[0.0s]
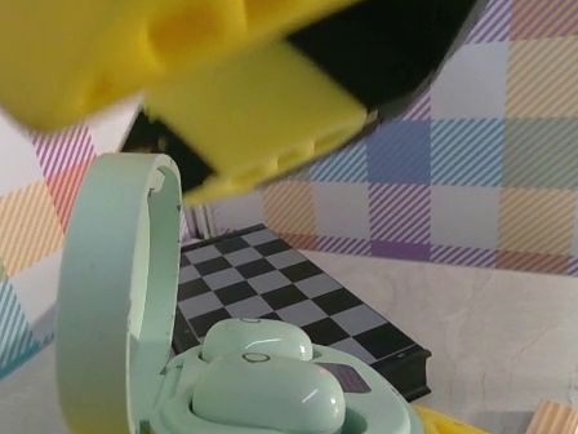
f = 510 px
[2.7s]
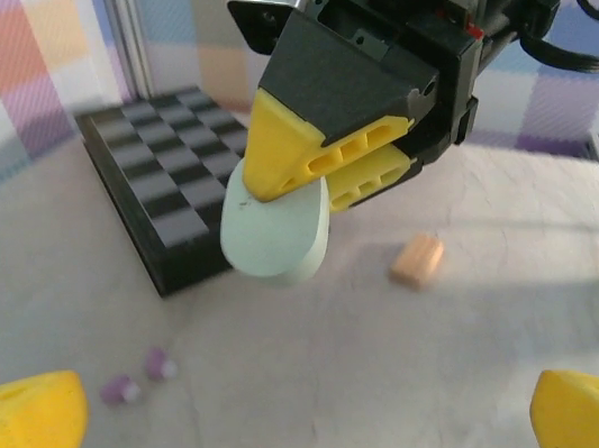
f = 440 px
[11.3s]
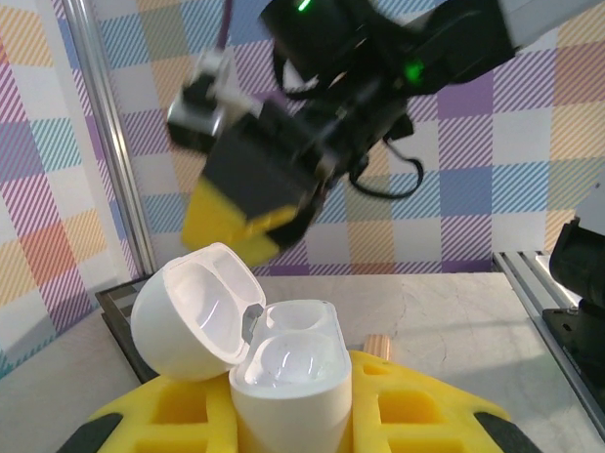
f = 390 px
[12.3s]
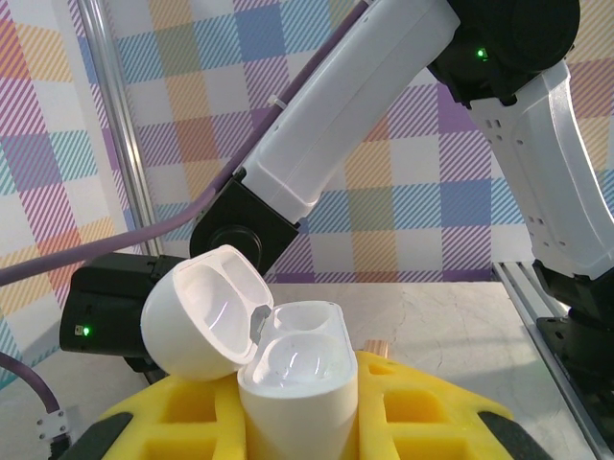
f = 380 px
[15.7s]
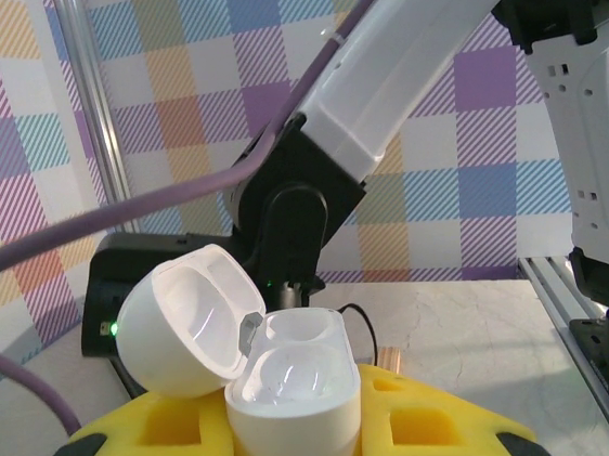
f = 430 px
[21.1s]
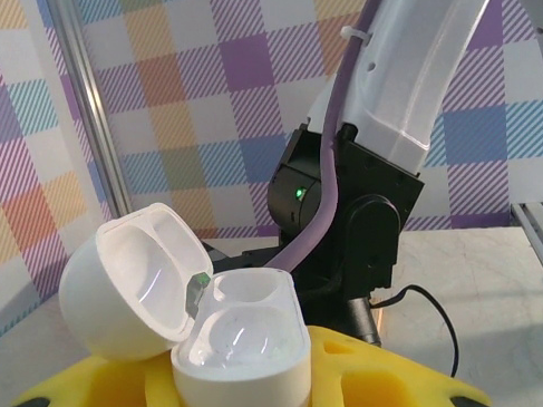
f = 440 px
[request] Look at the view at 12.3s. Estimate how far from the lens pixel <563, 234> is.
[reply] 13.0 inches.
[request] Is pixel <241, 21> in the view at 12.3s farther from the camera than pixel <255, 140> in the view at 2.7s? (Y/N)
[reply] Y.
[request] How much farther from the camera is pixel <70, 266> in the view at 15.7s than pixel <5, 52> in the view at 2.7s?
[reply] 6.8 inches.
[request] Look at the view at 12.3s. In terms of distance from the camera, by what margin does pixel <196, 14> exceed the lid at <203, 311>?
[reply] 25.5 inches.
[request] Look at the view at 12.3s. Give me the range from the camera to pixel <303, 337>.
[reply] 2.8 inches.
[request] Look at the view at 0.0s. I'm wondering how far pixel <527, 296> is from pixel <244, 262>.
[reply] 12.7 inches.
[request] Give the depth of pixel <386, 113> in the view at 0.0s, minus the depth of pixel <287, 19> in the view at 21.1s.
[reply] -22.9 inches.
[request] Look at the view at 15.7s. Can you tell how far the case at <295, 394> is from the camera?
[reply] 2.5 inches.
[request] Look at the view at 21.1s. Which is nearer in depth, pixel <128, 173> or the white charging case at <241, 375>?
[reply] The white charging case at <241, 375>.
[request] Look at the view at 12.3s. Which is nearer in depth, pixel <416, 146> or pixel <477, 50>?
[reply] Pixel <477, 50>.
